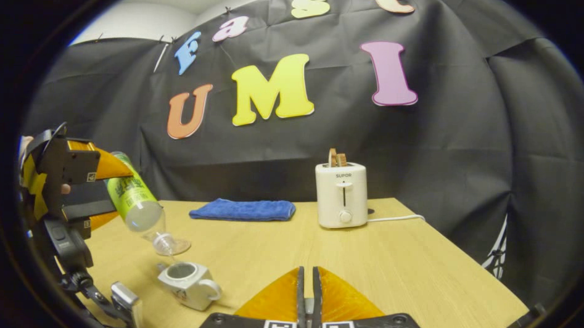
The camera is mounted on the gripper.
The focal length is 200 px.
[request] Which is farther out, the folded blue cloth seen at (243, 209) or the white toaster seen at (341, 195)?
[A] the white toaster [B] the folded blue cloth
[reply] B
[request] which is deeper the spot at pixel (381, 197) or the wooden table seen at (408, 275)
[A] the wooden table seen at (408, 275) [B] the spot at pixel (381, 197)
[reply] B
[request] Work out how far the spot at pixel (331, 264) is from the camera's viewpoint.
[A] 15.5 cm [B] 28.4 cm
[reply] B
[request] How far away does the spot at pixel (382, 191) sit from the point where this was shot?
[A] 18.1 cm [B] 63.7 cm [C] 33.9 cm [D] 9.6 cm
[reply] B
[request] Along the optical axis, what's the offset from the spot at pixel (463, 140) to the spot at pixel (261, 151)?
[A] 133.3 cm [B] 46.4 cm [C] 78.6 cm [D] 27.3 cm
[reply] D
[request] What is the distance between the camera and the spot at pixel (332, 164)?
[A] 24.9 cm [B] 52.6 cm [C] 36.2 cm [D] 76.5 cm
[reply] B
